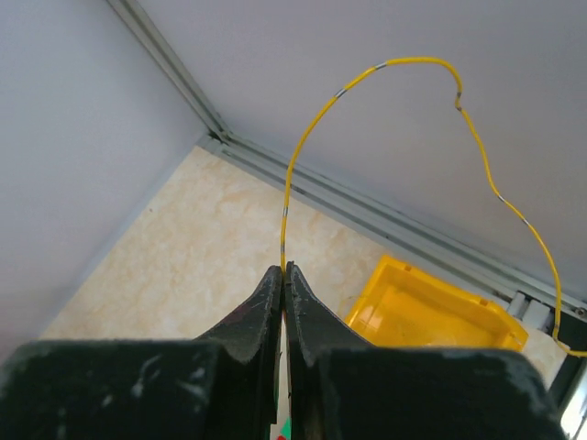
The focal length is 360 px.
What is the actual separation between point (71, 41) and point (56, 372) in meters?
0.645

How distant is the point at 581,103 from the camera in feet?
0.821

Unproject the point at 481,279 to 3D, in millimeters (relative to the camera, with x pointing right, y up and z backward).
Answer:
(260, -77, -492)

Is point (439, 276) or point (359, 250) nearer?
point (439, 276)

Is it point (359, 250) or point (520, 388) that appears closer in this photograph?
point (520, 388)

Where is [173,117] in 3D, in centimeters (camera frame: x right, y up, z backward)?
(-23.7, 20.9, -70.9)

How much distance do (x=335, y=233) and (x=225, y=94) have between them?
315 millimetres

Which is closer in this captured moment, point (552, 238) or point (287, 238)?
point (552, 238)

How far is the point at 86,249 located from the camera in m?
0.691

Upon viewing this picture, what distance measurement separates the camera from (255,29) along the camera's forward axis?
0.420 m

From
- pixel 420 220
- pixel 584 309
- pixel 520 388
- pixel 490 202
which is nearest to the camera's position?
pixel 520 388

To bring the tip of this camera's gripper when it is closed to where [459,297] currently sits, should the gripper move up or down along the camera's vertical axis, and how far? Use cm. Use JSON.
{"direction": "down", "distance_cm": 6.3}

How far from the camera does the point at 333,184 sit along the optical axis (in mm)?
645

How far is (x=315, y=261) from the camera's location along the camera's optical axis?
56.0 centimetres

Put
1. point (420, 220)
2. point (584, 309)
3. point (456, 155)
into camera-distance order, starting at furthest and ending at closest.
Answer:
point (420, 220)
point (584, 309)
point (456, 155)

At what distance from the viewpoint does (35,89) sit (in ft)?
1.695

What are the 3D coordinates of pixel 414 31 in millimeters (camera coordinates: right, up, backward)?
(97, 155, -287)

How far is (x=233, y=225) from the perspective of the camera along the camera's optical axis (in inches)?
25.20

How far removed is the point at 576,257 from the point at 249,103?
505mm

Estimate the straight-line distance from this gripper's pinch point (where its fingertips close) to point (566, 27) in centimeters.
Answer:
23.1

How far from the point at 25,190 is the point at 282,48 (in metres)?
0.463

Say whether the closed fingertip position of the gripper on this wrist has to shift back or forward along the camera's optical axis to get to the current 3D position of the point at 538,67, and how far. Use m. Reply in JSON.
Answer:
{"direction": "forward", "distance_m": 0.099}

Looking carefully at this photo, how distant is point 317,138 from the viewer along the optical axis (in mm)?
556

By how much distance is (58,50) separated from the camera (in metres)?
0.517

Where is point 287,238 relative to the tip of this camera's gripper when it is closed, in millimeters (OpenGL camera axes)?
(-6, -6, -445)

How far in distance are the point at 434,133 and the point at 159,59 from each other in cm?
48.7

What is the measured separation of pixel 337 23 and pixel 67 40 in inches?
16.76
